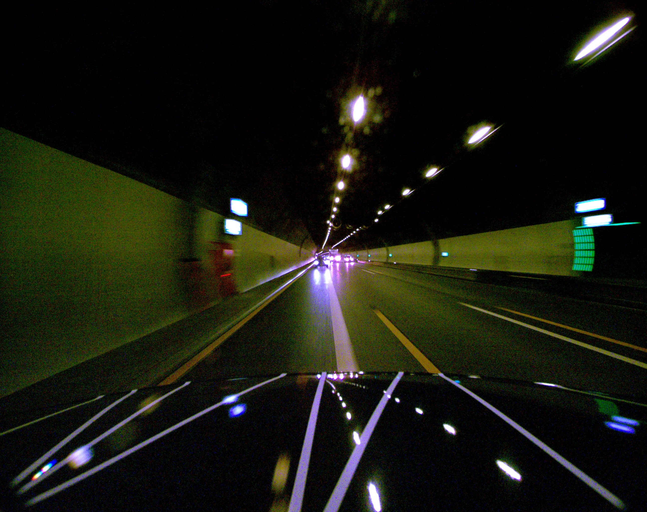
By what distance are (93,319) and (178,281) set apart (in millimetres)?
2186

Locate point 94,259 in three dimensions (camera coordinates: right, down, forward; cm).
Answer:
(-382, 2, 376)

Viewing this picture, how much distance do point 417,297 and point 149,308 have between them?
8.95 metres

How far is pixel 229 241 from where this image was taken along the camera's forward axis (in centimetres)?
898

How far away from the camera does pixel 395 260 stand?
135 feet

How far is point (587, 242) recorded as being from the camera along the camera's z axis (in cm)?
1116

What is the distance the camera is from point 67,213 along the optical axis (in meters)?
3.35

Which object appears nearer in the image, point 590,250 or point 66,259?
point 66,259

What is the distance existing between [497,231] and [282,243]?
54.3 feet

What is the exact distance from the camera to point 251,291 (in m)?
10.6

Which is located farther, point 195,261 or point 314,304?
point 314,304

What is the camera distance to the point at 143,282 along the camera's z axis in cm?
473

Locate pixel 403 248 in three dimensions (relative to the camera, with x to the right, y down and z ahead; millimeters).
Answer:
(12651, -1614, 36496)

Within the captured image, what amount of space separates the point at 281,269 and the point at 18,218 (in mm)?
16078

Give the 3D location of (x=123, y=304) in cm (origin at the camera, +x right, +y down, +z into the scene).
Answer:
(-370, 83, 417)

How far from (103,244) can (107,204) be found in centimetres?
69

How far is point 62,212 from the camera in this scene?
10.8 ft

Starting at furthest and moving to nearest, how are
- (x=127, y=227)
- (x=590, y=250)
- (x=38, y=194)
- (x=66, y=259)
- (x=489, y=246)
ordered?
1. (x=489, y=246)
2. (x=590, y=250)
3. (x=127, y=227)
4. (x=66, y=259)
5. (x=38, y=194)

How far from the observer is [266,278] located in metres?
13.8

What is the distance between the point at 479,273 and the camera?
18686 mm

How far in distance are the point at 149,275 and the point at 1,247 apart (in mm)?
2267

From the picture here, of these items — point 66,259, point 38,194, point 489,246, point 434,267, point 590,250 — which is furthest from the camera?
point 434,267

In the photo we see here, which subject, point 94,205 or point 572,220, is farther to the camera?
point 572,220
